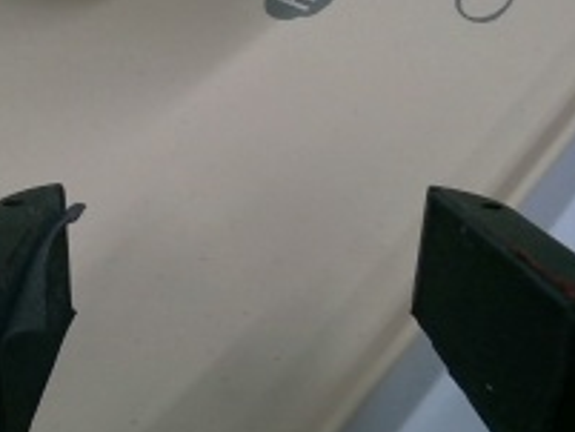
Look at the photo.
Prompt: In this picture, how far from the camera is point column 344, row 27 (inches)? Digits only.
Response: 8.1

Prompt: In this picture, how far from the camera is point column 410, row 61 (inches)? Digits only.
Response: 7.8

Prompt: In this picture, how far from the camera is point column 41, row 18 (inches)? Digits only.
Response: 8.0

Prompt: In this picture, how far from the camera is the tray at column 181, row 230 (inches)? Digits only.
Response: 6.7

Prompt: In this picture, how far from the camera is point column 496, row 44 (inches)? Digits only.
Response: 8.0

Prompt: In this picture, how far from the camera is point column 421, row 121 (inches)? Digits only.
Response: 7.5

